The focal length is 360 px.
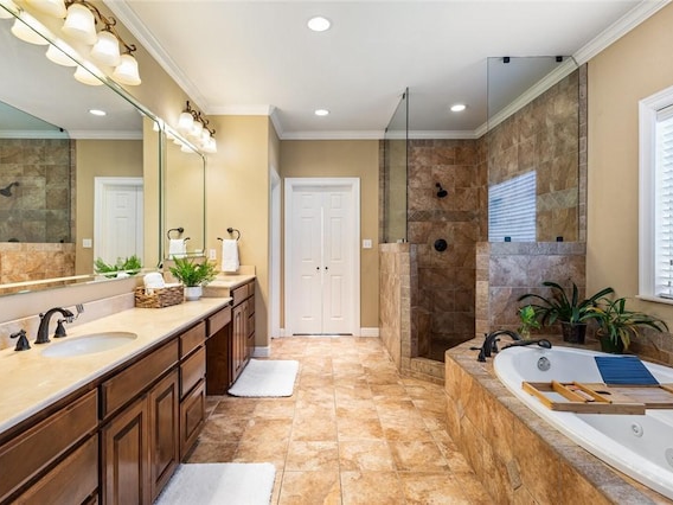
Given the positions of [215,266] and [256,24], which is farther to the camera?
[215,266]

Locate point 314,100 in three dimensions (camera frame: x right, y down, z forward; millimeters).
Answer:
(-225, -1520, 3553)

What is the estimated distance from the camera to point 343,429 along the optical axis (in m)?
2.36

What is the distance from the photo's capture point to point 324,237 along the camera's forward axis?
186 inches

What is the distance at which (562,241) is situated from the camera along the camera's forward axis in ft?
9.37

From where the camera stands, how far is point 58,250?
5.37 ft

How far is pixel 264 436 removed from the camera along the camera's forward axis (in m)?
2.25

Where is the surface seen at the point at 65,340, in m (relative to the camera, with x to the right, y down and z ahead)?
(-1.16, 0.38, 1.47)

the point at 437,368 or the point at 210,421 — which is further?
the point at 437,368

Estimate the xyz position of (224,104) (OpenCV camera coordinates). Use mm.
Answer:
(-1155, -1516, 3617)

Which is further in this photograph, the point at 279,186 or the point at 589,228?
the point at 279,186

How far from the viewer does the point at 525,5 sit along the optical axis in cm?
219

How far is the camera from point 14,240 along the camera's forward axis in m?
1.39

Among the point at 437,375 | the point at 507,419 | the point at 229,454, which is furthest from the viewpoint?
the point at 437,375

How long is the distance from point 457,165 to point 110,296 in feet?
13.3

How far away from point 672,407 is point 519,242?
141 centimetres

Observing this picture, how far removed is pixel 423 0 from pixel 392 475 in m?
2.67

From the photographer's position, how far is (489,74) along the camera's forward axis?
117 inches

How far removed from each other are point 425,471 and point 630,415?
3.24 feet

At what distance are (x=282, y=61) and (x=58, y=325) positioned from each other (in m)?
2.36

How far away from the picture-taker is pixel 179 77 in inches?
116

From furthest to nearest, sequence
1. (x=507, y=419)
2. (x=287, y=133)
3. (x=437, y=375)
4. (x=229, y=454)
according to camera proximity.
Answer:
1. (x=287, y=133)
2. (x=437, y=375)
3. (x=229, y=454)
4. (x=507, y=419)

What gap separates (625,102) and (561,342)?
64.0 inches
